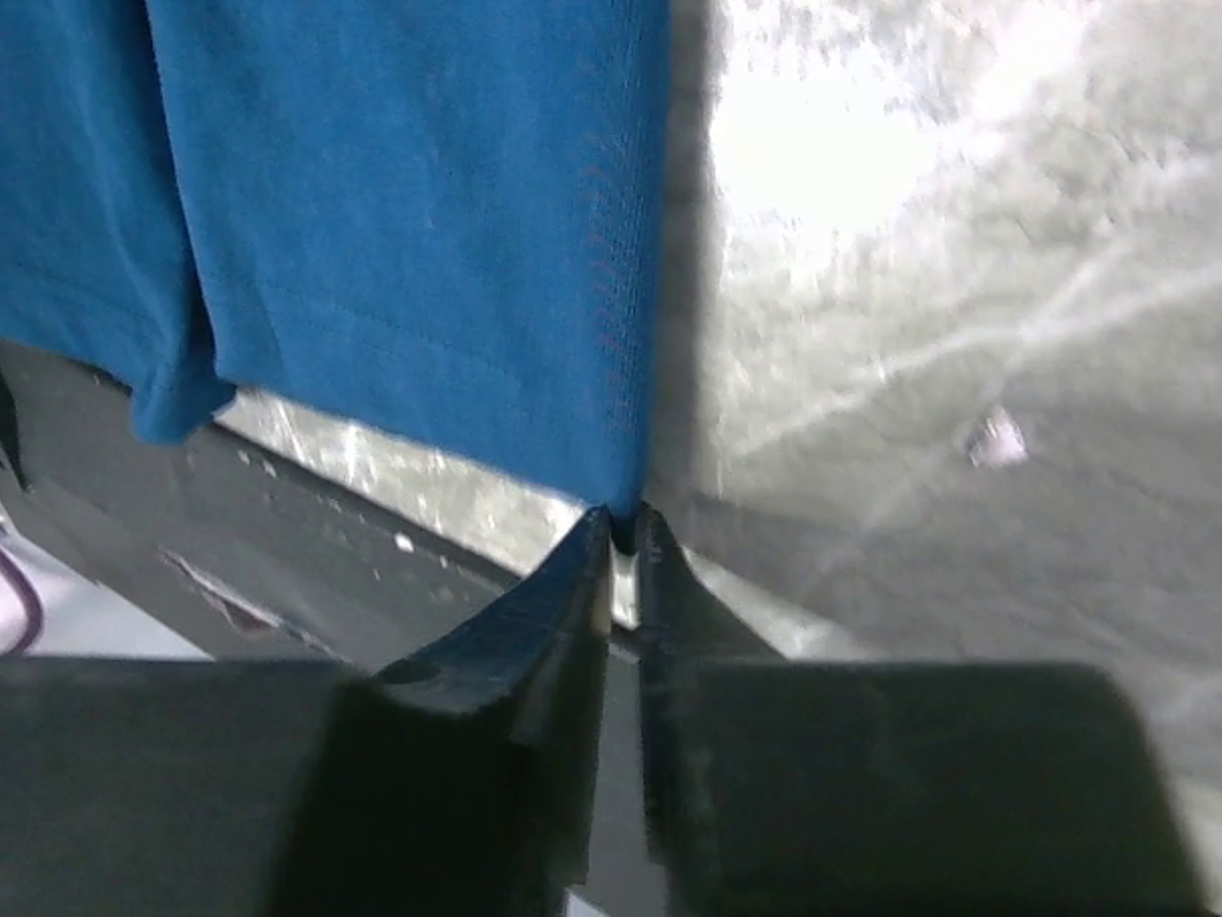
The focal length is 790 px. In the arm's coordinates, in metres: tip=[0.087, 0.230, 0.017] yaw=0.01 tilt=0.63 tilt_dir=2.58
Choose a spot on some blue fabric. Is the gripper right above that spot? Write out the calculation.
Blue fabric: pixel (404, 212)
Going straight down, the gripper lands at: (625, 526)
Gap right in the picture ≈ -0.044 m
Gap up in the picture ≈ 0.053 m
Picture right, in the arm's axes = (cos(yaw), sin(yaw)) = (cos(0.01), sin(0.01)) = (1.000, 0.010)
Picture up, in the arm's axes = (-sin(yaw), cos(yaw)) = (-0.010, 1.000)
Move = gap right × picture right + gap up × picture up = -0.044 × (1.000, 0.010) + 0.053 × (-0.010, 1.000) = (-0.045, 0.053) m
Goal = tip + move = (0.087, 0.230) + (-0.045, 0.053) = (0.042, 0.283) m
Length of the move = √((-0.045)² + 0.053²) = 0.070 m
Lined up (within 0.02 m)? 0.070 ≥ 0.02, so no
